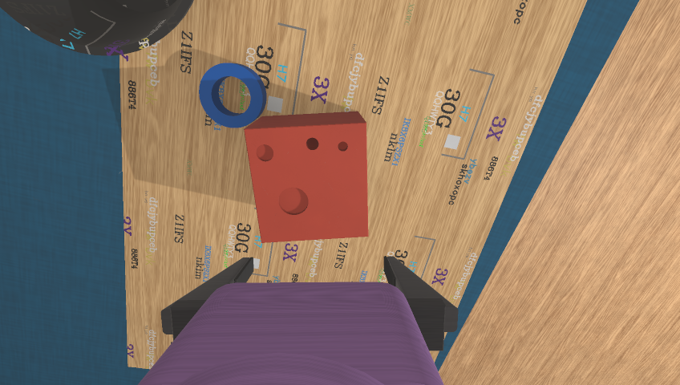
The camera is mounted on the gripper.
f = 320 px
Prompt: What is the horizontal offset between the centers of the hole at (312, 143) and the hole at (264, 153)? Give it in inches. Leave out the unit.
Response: 1.4

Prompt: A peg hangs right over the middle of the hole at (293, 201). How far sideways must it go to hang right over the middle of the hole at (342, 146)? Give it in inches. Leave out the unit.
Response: 2.3

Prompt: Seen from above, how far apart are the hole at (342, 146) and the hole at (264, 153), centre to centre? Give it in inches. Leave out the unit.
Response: 2.3

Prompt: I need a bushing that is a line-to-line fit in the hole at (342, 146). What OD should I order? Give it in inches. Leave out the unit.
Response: 0.3

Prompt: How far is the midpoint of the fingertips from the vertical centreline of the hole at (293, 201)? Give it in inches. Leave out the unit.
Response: 0.9

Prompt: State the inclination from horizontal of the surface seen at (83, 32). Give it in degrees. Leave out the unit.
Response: 68

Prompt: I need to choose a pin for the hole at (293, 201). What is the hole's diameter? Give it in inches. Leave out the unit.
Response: 0.9

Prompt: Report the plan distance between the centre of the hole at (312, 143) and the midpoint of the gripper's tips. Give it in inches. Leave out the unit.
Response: 1.8

